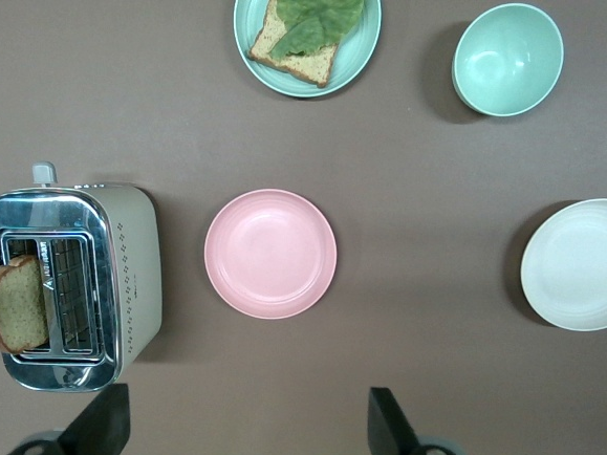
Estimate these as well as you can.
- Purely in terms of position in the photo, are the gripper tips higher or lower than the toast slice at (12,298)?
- In the photo, the gripper tips appear lower than the toast slice at (12,298).
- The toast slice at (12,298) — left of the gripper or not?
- yes
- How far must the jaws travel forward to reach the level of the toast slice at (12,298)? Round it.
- Looks like 28 cm.
